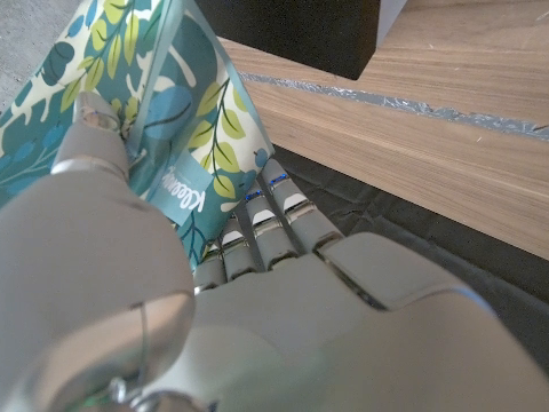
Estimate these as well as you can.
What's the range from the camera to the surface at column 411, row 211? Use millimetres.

534 mm

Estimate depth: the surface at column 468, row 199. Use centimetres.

41.3 cm

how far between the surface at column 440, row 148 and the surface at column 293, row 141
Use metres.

0.340 m

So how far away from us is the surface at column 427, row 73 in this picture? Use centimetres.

26.9 cm

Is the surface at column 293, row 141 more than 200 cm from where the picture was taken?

no

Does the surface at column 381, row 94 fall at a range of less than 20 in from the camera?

yes

